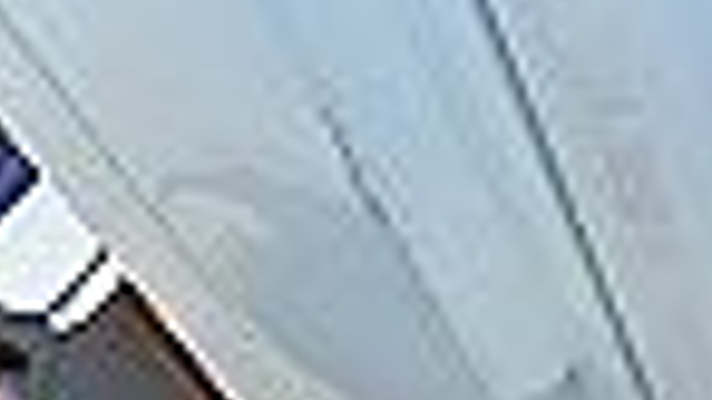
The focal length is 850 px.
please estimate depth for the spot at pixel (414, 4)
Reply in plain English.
About 25.4 cm.

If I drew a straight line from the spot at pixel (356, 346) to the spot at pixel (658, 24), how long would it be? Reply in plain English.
My estimate is 27.1 cm.

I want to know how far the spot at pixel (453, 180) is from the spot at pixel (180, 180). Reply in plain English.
roughly 19.8 cm

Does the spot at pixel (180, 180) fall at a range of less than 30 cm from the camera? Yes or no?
no

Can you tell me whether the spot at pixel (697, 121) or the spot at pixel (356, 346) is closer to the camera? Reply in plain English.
That's the spot at pixel (697, 121).

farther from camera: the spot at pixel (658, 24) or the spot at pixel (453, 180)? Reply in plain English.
My answer is the spot at pixel (453, 180).

